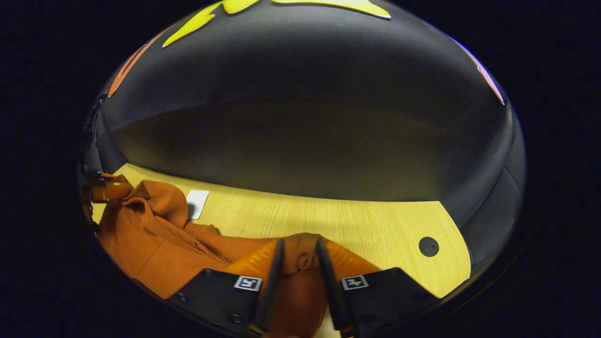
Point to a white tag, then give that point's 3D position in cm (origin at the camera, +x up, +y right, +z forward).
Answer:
(196, 203), at (-6.7, -20.4, 23.8)

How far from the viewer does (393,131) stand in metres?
0.163

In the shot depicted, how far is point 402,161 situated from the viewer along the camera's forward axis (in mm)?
194

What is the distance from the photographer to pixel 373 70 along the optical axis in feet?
0.367

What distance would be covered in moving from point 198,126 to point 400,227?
38.5cm

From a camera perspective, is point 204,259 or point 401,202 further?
point 401,202

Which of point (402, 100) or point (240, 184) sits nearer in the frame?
point (402, 100)

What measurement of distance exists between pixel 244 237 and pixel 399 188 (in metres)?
0.284

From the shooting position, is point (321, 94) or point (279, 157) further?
point (279, 157)

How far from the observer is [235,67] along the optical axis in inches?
4.59

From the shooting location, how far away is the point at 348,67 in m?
0.114

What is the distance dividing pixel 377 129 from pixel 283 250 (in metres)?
0.187

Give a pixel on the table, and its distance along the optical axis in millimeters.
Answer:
(375,226), 223 millimeters

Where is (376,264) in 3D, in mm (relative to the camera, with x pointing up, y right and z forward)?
(-147, 107, 156)

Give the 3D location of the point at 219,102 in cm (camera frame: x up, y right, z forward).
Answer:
(10.0, -10.2, 14.9)

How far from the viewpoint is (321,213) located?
247mm

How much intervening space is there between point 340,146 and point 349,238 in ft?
0.508

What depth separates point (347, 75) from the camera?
0.122 metres

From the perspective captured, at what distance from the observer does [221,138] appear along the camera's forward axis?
0.190 m
